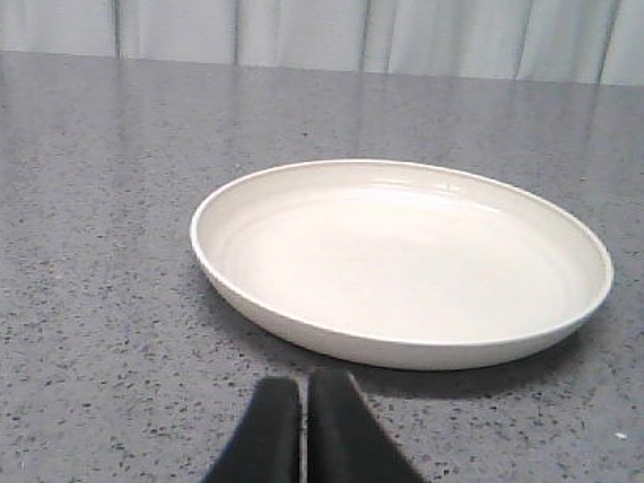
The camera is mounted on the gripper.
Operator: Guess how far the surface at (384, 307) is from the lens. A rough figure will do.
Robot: It's about 0.36 m away.
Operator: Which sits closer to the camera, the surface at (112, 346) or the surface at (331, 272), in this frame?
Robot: Should be the surface at (112, 346).
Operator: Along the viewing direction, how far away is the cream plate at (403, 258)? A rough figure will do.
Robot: Close to 0.40 m.
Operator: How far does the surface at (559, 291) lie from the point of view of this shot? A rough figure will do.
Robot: Around 0.37 m.
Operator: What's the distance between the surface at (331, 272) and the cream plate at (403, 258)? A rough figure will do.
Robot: Around 0.04 m, point to point.
